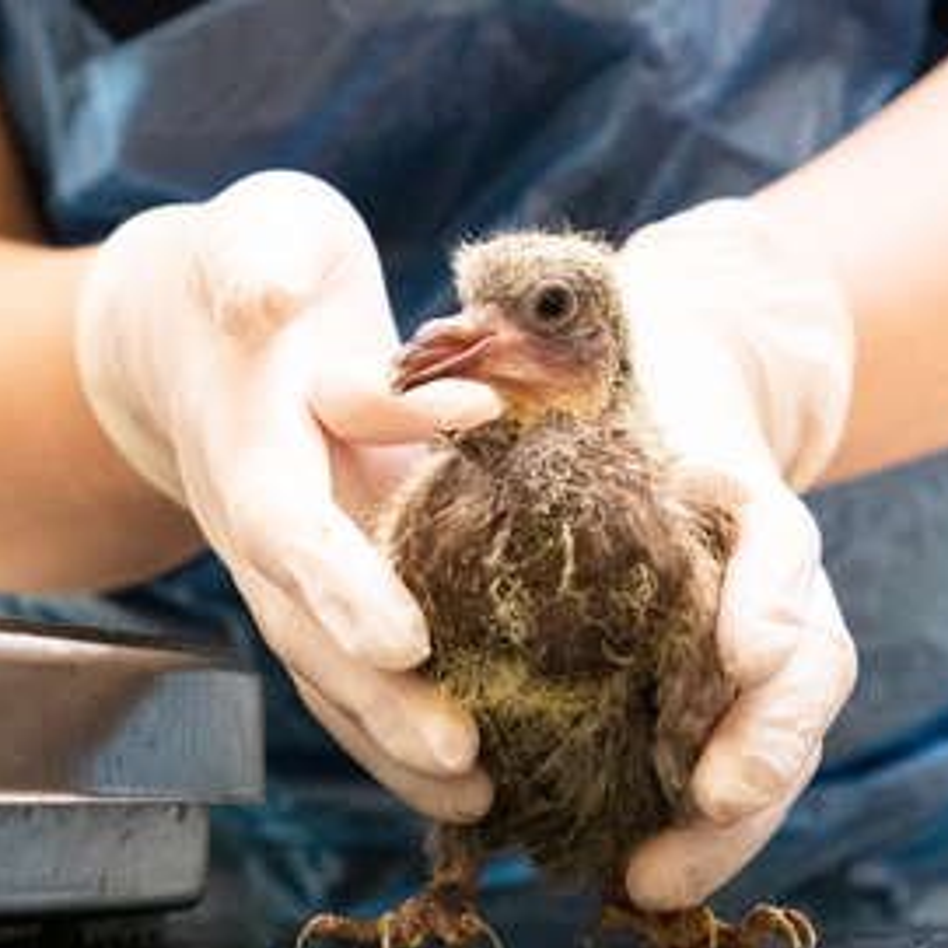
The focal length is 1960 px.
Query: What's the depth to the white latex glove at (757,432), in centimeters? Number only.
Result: 48
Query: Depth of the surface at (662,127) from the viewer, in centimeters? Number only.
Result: 56
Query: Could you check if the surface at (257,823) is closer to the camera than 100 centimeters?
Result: Yes
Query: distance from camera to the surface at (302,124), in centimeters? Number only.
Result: 56
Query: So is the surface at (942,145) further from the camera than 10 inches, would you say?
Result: Yes
